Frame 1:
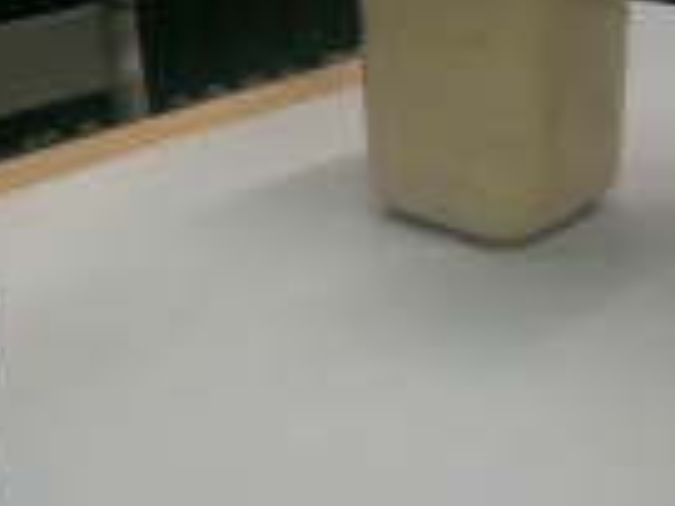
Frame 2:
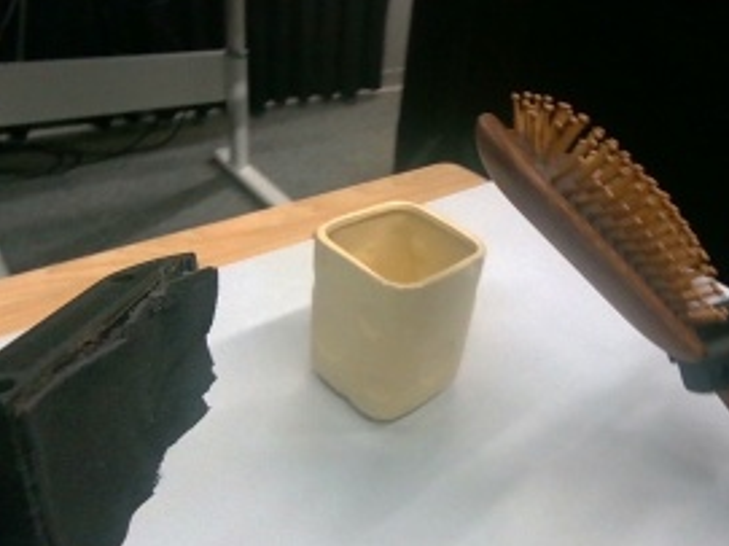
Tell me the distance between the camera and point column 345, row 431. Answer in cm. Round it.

About 37 centimetres.

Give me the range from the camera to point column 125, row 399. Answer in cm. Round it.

About 8 centimetres.

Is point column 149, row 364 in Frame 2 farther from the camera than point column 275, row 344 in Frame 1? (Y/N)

N.

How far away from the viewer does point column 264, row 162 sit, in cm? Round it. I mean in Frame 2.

About 209 centimetres.

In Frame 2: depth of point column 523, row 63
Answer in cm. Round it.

About 145 centimetres.

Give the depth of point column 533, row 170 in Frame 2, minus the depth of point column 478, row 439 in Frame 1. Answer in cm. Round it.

-8 centimetres.

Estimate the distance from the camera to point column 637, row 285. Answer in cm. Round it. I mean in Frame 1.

About 37 centimetres.

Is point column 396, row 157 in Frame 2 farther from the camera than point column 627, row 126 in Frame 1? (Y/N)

Y.

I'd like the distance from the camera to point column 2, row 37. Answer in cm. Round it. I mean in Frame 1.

About 181 centimetres.

